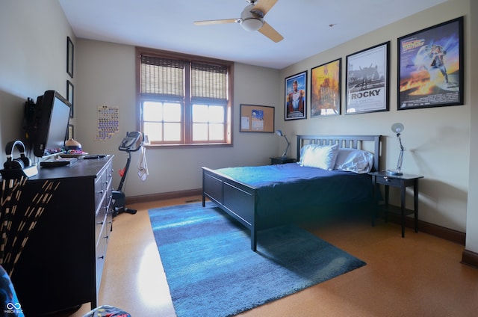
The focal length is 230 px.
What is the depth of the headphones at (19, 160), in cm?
129.1
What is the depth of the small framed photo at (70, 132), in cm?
324.4
